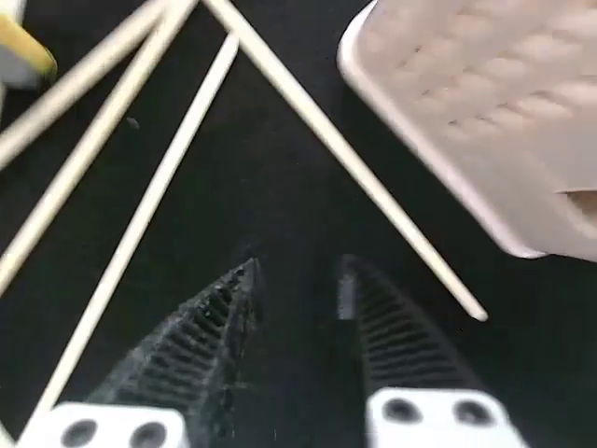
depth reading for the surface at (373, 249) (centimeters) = 20.1
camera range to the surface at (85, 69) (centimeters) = 18.1
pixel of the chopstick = (354, 172)
